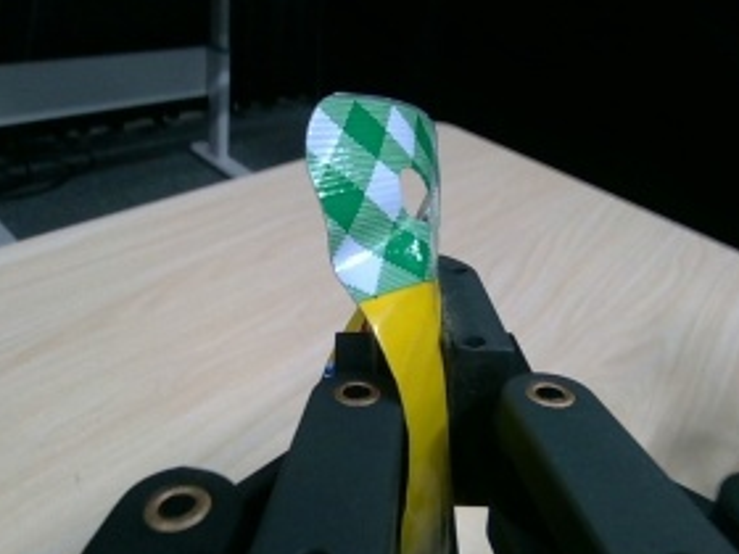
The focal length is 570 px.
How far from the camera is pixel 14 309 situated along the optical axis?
13.78 inches

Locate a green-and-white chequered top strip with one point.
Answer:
(376, 199)

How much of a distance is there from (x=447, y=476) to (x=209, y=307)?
323 millimetres

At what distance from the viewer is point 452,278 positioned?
0.109m

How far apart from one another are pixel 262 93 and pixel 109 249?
218.8 cm

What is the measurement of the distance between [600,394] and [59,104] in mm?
1673

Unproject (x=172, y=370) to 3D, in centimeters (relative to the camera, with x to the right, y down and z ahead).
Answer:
(-11.3, 5.4, 33.0)

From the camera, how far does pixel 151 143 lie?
2.117 m

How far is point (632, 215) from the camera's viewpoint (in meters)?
0.592

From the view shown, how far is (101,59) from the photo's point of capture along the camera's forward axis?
1.594m

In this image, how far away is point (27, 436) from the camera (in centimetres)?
28.1

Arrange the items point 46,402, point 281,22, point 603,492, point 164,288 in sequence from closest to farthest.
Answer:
point 603,492, point 46,402, point 164,288, point 281,22

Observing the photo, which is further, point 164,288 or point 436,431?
point 164,288

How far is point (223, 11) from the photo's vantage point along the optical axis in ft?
5.682

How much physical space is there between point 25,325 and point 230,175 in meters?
1.716

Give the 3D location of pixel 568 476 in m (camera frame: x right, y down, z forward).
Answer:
(0.020, 0.020, 0.058)

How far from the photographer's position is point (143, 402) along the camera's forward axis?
1.014ft

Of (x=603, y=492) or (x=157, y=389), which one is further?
(x=157, y=389)
